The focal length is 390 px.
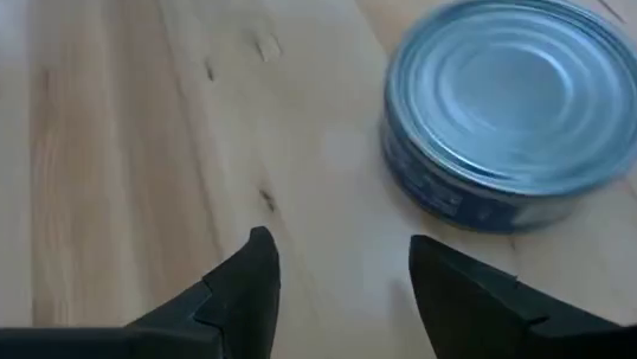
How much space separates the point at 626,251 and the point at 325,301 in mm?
102

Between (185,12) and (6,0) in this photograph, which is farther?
(6,0)

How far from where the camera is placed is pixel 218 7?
0.206 metres

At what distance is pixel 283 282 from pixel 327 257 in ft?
0.059

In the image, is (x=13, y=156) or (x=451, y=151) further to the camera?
(x=13, y=156)

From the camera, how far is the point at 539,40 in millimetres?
126

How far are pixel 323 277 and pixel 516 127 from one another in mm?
79

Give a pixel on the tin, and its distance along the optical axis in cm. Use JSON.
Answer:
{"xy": [520, 107], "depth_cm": 11.7}

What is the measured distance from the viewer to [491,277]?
7.7cm

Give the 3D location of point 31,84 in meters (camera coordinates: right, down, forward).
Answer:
(-0.151, -0.050, 0.199)

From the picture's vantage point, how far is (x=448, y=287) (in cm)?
8.2

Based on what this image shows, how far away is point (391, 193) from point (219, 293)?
9.3 centimetres

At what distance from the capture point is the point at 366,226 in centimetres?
14.3

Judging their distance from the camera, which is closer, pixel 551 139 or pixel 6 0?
pixel 551 139

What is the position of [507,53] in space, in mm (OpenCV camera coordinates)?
(61, -41, 126)

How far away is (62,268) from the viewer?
15.1 centimetres

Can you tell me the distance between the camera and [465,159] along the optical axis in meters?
0.113

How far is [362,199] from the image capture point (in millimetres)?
148
